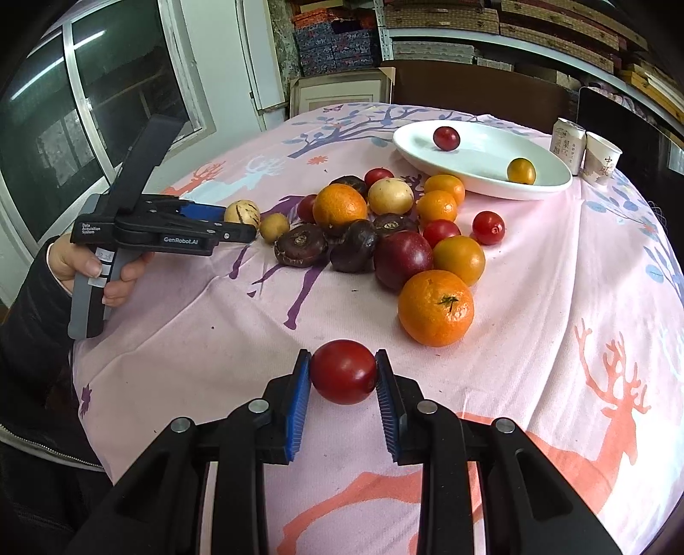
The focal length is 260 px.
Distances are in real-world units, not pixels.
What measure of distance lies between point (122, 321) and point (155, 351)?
8.2cm

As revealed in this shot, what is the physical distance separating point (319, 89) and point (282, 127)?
952 mm

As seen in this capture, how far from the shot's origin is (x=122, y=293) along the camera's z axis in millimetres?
175

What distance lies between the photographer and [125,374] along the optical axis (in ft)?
0.508

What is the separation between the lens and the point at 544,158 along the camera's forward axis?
0.889ft

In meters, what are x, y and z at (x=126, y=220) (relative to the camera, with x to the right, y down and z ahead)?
(-0.151, -0.049, 0.132)

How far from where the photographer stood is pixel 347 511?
0.310 feet

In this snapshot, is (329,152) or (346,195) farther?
(329,152)

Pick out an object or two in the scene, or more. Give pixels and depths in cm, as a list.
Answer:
- orange (436,308): 13.1 cm
- red tomato (343,372): 10.6 cm

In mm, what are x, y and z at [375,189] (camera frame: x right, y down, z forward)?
(29, -93, 228)

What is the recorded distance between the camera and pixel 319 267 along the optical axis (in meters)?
0.209

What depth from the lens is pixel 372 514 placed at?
0.302 ft

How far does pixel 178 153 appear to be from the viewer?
981 mm

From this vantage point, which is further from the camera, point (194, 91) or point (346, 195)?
point (194, 91)

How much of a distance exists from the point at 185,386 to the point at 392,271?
0.163m

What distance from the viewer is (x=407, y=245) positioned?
0.536 ft

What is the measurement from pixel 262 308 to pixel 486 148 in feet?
1.305

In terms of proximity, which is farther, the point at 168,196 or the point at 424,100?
the point at 424,100
